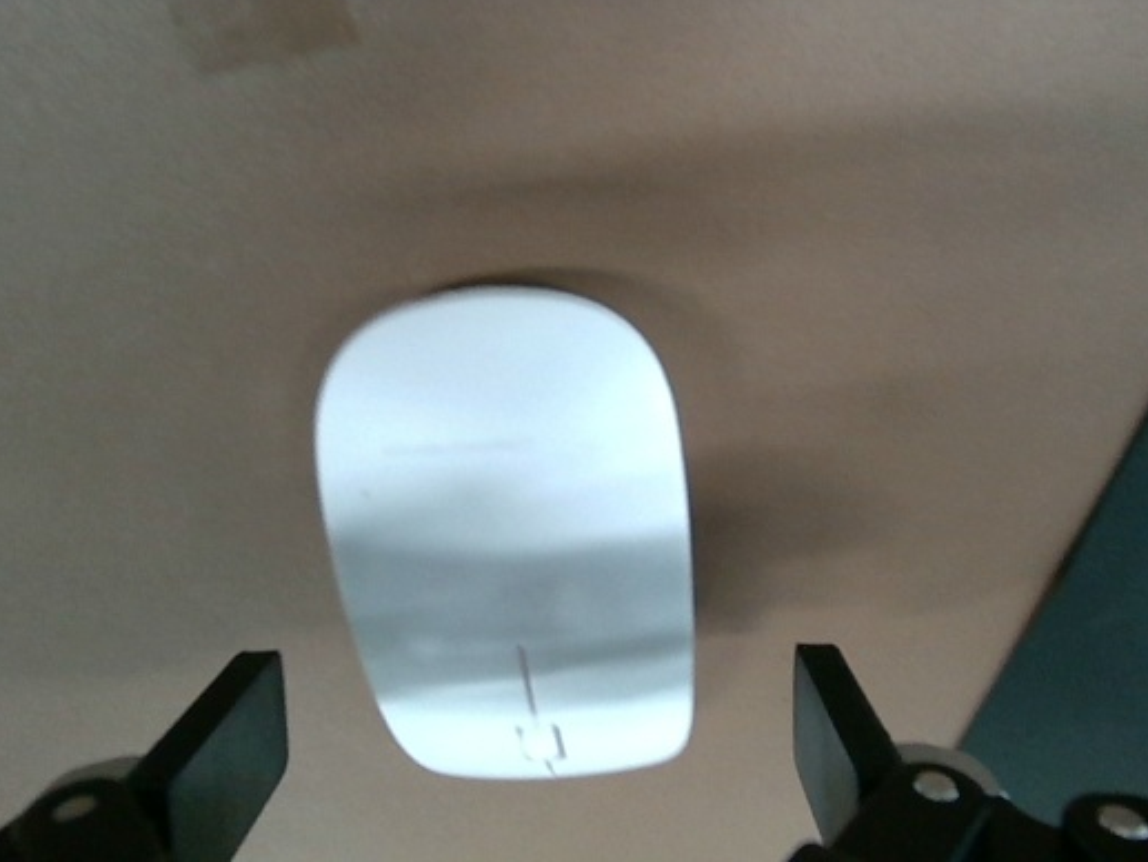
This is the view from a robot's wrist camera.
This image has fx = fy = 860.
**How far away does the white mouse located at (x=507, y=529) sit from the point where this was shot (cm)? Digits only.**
14.0

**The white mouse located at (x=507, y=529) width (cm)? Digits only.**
5.9

